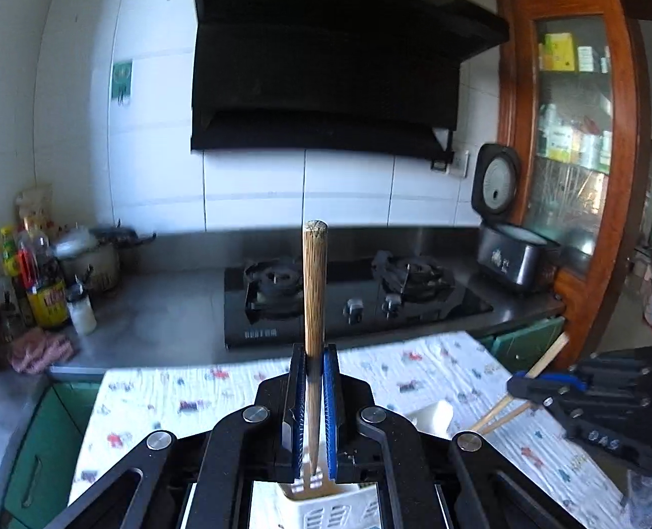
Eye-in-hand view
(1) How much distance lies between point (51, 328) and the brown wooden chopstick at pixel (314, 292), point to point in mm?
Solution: 836 mm
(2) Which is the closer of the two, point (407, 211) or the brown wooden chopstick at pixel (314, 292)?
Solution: the brown wooden chopstick at pixel (314, 292)
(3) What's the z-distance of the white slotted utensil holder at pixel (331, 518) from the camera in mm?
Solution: 227 mm
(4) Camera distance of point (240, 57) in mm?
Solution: 716 mm
